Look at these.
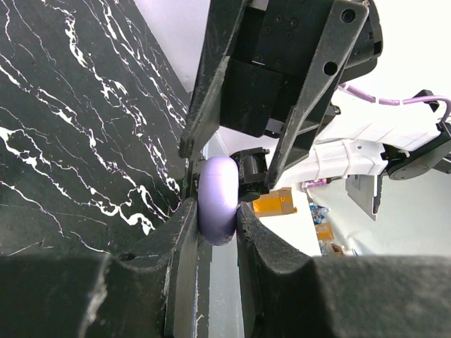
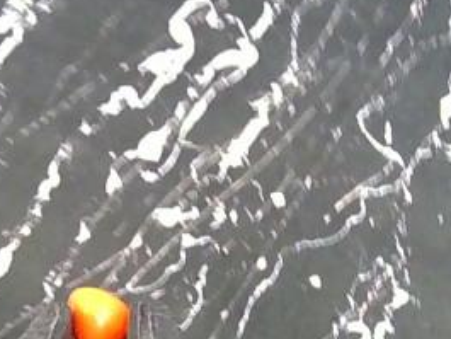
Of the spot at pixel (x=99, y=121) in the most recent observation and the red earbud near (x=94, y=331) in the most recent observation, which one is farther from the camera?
spot at pixel (x=99, y=121) in the most recent observation
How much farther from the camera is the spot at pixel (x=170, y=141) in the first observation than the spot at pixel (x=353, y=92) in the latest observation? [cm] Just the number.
12.2
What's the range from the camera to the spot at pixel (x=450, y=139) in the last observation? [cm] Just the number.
34.3
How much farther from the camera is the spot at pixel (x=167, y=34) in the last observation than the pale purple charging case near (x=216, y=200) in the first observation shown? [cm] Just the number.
29.1
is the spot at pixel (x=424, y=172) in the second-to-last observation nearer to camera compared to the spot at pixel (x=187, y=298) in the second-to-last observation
No
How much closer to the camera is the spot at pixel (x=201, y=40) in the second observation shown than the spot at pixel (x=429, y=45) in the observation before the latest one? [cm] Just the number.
16.7
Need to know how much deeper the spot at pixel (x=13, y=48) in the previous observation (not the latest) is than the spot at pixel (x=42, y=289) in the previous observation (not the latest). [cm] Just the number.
20.7
